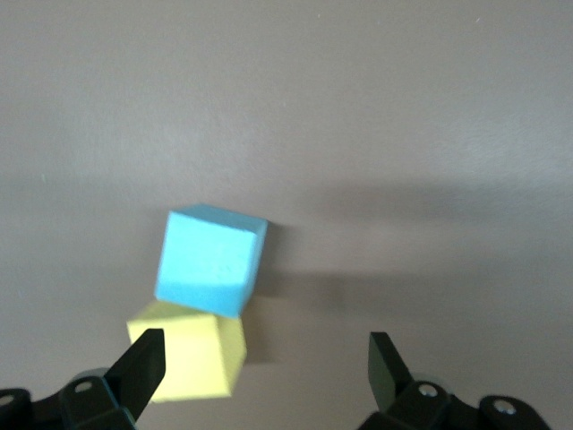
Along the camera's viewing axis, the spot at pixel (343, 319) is 29.1 cm out.
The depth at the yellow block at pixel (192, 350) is 23.9 cm.
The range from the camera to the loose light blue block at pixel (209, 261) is 23.1 cm.
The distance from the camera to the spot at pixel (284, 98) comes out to 27.1 cm.
